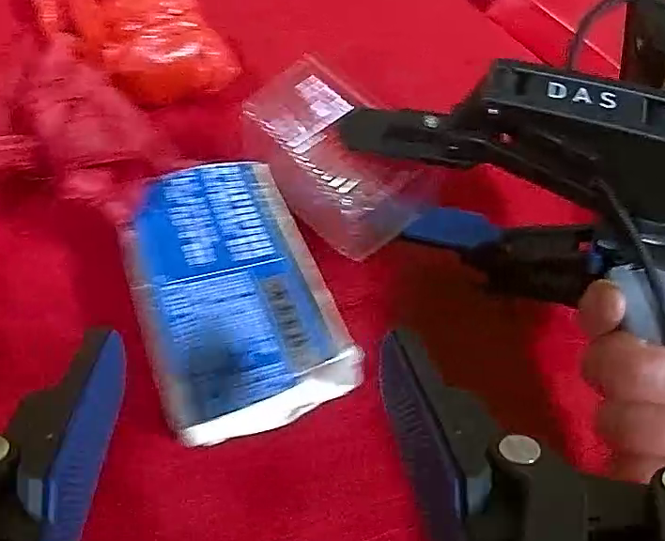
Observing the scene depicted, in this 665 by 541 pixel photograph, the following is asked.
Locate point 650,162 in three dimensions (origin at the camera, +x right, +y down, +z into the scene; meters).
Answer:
(0.098, -0.029, 0.155)

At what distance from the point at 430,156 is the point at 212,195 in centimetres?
8.0

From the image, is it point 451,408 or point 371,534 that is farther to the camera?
point 371,534

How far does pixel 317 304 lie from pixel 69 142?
0.101m

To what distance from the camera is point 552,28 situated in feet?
1.518

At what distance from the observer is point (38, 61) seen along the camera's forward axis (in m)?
0.244

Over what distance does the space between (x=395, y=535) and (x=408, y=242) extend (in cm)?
13.7

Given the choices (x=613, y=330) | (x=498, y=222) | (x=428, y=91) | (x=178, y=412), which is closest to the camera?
(x=178, y=412)

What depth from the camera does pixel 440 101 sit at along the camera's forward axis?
0.364m

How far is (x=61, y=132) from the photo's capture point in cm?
18.2

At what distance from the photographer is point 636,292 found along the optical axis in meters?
0.175

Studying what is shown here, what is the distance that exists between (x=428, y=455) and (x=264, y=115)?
6.75 inches

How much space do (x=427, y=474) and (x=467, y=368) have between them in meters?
0.164

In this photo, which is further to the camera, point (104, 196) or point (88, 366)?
point (104, 196)

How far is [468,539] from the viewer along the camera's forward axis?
0.075 m

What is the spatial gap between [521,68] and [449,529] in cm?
14.1

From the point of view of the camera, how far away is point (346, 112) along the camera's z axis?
230mm

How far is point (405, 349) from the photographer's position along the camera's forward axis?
4.36 inches

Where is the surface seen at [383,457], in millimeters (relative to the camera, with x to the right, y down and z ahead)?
(21, 71, 211)

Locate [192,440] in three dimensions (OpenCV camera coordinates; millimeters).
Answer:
(-40, 51, 164)

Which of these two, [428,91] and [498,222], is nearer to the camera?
[498,222]

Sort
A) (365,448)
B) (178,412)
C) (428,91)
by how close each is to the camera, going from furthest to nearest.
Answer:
(428,91) → (365,448) → (178,412)

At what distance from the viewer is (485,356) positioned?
0.258m
